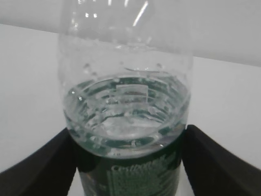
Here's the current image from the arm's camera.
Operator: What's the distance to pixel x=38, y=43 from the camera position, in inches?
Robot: 15.9 inches
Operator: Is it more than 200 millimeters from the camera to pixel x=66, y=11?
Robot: yes
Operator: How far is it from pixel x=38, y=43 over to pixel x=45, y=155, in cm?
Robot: 37.5 centimeters
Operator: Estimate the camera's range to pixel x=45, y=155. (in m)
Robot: 0.082 meters
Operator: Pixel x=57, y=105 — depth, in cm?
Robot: 23.7 centimeters
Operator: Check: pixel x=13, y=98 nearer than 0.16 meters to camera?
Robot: no
